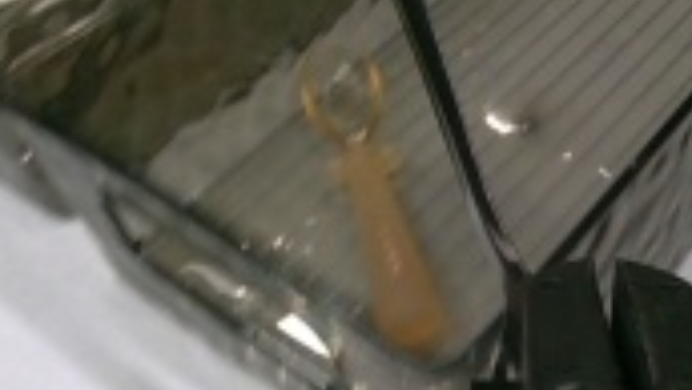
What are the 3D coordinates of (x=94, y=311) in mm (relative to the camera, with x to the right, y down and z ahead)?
(-76, 37, 289)

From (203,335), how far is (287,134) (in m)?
0.089

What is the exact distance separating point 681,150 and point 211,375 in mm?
148

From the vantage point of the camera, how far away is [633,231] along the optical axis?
20.7cm

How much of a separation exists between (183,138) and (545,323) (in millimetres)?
255

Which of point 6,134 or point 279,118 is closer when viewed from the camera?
point 6,134

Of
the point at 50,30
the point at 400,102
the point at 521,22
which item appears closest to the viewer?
the point at 50,30

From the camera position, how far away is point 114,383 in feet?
0.880

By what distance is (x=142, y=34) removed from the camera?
29.8 cm

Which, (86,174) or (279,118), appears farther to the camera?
(279,118)

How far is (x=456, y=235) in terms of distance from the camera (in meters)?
0.281

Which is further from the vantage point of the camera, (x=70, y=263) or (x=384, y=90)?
(x=384, y=90)

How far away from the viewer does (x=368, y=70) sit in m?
0.342

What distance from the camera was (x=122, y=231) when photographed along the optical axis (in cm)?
25.0

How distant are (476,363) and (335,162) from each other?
0.155 m

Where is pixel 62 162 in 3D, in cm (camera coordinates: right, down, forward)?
(-7.1, -0.7, 24.1)

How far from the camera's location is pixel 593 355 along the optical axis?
0.266ft

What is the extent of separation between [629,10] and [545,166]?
0.094 m

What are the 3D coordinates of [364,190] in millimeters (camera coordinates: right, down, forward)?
(7, -1, 290)

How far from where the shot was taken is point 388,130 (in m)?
0.320

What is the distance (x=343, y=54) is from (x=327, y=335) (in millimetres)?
184

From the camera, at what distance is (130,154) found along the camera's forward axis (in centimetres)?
31.4

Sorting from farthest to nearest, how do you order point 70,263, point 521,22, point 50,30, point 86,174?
point 521,22, point 70,263, point 50,30, point 86,174
